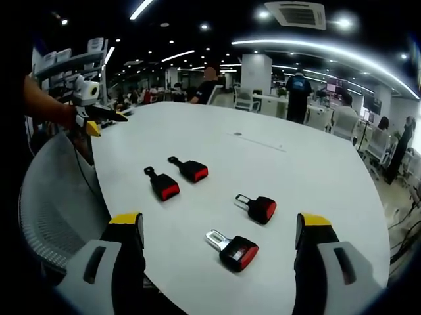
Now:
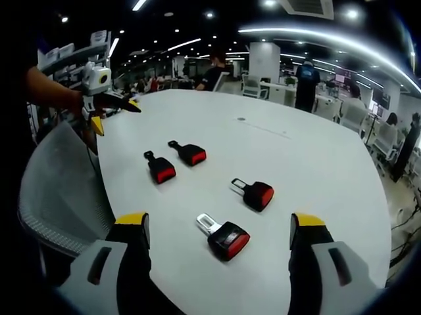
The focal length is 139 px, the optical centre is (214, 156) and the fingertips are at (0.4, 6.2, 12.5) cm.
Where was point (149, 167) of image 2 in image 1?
[151, 183]
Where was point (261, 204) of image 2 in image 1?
[266, 217]
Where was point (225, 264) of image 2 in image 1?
[237, 276]
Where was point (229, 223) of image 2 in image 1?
[238, 237]
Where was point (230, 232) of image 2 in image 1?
[241, 245]
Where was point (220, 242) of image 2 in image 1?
[233, 255]
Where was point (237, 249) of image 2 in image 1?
[248, 260]
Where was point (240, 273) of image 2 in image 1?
[250, 283]
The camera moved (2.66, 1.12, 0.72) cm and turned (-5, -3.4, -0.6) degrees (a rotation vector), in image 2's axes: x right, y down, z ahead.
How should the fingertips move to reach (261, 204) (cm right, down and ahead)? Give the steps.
Same point in image 1: (266, 217)
Lens distortion: too large to triangulate
Estimated depth ≈ 22.7 cm
Right of the camera ≈ 8.4 cm
Down from the camera ≈ 8.6 cm
From the fingertips = (right, down, depth) − fingertips = (8.4, 8.6, 22.7) − (0.4, 6.2, 12.5) = (8.0, 2.4, 10.2) cm
Between the fingers? no
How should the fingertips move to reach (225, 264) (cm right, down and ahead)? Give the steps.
Same point in image 1: (237, 276)
Lens distortion: too large to triangulate
Estimated depth ≈ 15.3 cm
Right of the camera ≈ 1.6 cm
Down from the camera ≈ 15.6 cm
From the fingertips = (right, down, depth) − fingertips = (1.6, 15.6, 15.3) − (0.4, 6.2, 12.5) = (1.2, 9.4, 2.8) cm
Between the fingers? no
